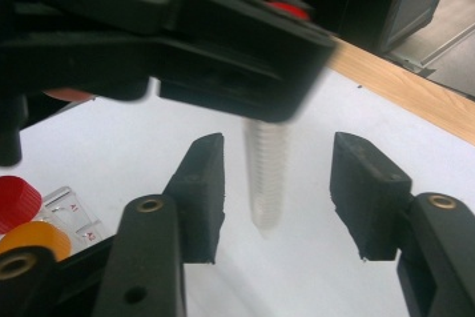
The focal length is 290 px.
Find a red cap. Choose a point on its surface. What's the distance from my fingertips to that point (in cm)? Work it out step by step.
Where the fingertips would meet: pixel (280, 176), depth ≈ 11.2 cm
Red cap: pixel (8, 199), depth ≈ 10.7 cm
Forward = object depth - fingertip depth = 10.7 - 11.2 = -0.5 cm
Right of the fingertips ≈ -10.2 cm
Down from the fingertips ≈ 0.8 cm
Straight-line distance = sqrt(forward^2 + right^2 + down^2) = sqrt((-0.5)^2 + (-10.2)^2 + 0.8^2) = 10.2 cm
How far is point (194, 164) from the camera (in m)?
0.085
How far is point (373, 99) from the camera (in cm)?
33.4
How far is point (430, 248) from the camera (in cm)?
6.2
